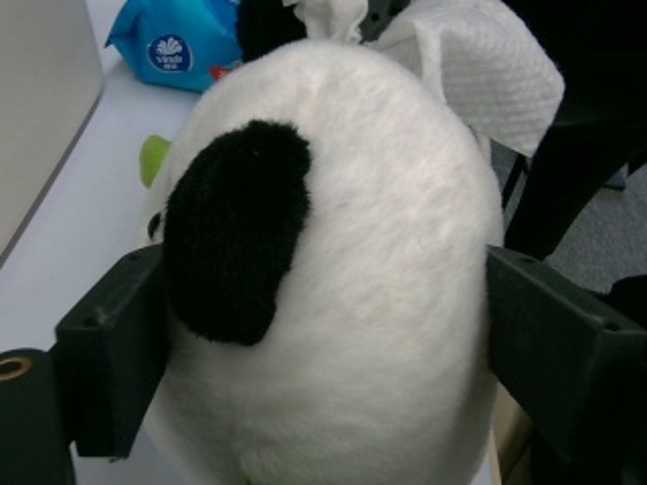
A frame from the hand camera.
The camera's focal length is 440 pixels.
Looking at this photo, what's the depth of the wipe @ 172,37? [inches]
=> Approximately 12.4in
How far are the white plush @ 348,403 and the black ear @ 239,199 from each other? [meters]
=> Approximately 0.041m
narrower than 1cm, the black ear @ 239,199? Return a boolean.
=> False
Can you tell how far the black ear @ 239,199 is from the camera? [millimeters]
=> Approximately 77mm
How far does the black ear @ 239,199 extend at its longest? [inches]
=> Approximately 1.6in
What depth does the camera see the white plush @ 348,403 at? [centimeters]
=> Approximately 7.9cm
